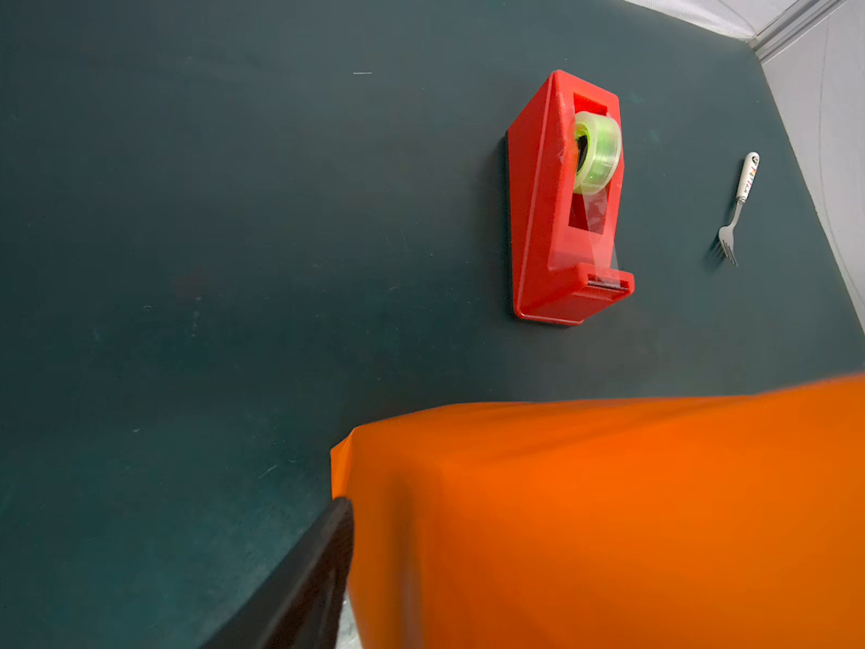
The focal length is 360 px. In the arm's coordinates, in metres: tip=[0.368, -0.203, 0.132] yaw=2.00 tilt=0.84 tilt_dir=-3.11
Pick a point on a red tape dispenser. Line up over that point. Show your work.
Red tape dispenser: at (564, 133)
Spot straight below the gripper: (370, 475)
Offset right in the image ≈ 0.096 m
Offset up in the image ≈ 0.191 m
Image right, in the arm's axes = (cos(yaw), sin(yaw)) = (cos(2.00), sin(2.00)) = (-0.416, 0.909)
Image up, in the arm's axes = (-sin(yaw), cos(yaw)) = (-0.909, -0.416)
Move = offset right · image right + offset up · image up = 0.096 · (-0.416, 0.909) + 0.191 · (-0.909, -0.416) = (-0.214, 0.008) m
Target = tip + move = (0.368, -0.203) + (-0.214, 0.008) = (0.154, -0.195) m
Length of the move = √((-0.214)² + 0.008²) = 0.214 m
Already lined up (within 0.02 m)? 0.214 ≥ 0.02, so no
